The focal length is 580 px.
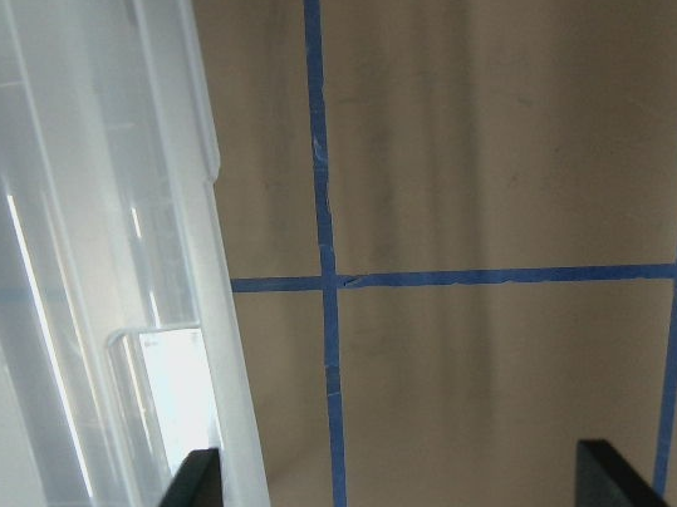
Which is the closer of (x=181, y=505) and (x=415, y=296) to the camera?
(x=181, y=505)

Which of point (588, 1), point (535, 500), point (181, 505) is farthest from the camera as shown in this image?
point (535, 500)

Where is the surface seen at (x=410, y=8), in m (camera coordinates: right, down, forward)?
(0.043, -0.148, 0.346)

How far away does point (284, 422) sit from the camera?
427 mm

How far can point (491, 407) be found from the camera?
415mm

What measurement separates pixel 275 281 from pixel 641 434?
28.5cm

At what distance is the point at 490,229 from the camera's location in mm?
380

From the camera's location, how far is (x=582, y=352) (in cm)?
40.0

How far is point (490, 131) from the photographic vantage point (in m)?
0.363

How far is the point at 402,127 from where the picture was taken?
366 millimetres

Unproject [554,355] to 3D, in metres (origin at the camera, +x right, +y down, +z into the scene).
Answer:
(0.151, 0.071, 0.402)

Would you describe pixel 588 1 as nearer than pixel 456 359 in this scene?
Yes

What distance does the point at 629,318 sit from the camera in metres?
0.391

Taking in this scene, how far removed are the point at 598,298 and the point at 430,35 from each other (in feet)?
0.677

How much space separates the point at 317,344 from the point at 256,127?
15.4 cm

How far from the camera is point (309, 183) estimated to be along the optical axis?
1.243 ft

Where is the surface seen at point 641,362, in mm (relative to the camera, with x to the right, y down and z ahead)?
(211, 76, 399)

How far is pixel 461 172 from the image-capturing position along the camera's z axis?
0.371 metres

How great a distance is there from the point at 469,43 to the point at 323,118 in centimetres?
10.1

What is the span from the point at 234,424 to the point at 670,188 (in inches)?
12.08

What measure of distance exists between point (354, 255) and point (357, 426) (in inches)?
5.10

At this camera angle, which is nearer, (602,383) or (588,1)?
(588,1)

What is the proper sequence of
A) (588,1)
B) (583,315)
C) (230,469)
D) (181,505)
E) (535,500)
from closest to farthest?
(181,505) → (230,469) → (588,1) → (583,315) → (535,500)
